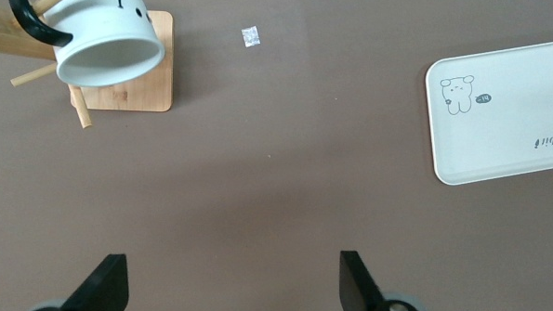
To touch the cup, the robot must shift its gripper eleven centimetres to the left, thirteen centimetres up and thirteen centimetres forward.
